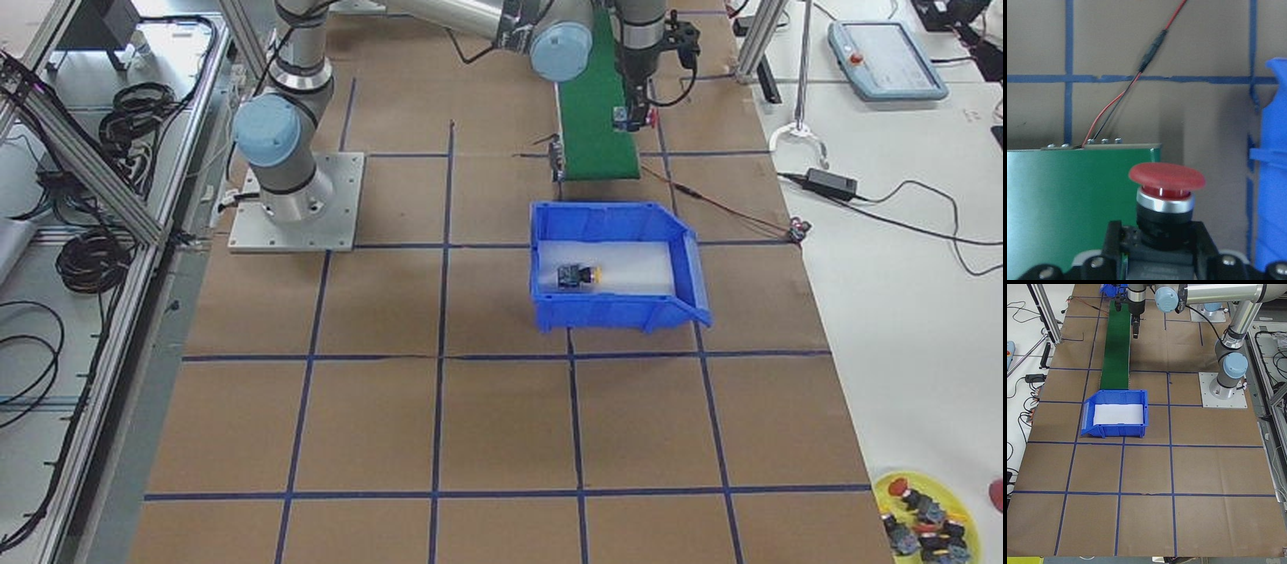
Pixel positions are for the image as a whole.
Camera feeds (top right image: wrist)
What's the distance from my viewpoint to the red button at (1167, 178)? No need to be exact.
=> About 6 in.
